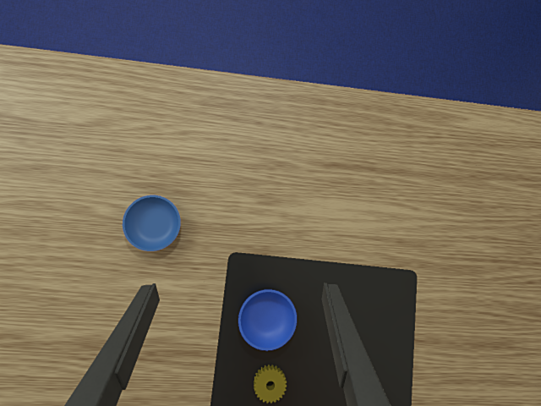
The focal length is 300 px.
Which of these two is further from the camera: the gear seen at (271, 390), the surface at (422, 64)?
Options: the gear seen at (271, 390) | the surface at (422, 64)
the surface at (422, 64)
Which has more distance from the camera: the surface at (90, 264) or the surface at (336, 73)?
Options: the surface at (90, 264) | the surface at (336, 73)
the surface at (336, 73)
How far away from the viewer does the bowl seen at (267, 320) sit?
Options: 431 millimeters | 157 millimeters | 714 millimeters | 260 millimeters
431 millimeters
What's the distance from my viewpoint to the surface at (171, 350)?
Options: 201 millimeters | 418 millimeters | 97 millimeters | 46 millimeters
418 millimeters
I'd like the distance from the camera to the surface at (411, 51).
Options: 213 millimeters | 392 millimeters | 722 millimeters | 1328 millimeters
1328 millimeters
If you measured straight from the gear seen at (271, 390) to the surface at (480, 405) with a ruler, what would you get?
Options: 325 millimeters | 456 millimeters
325 millimeters
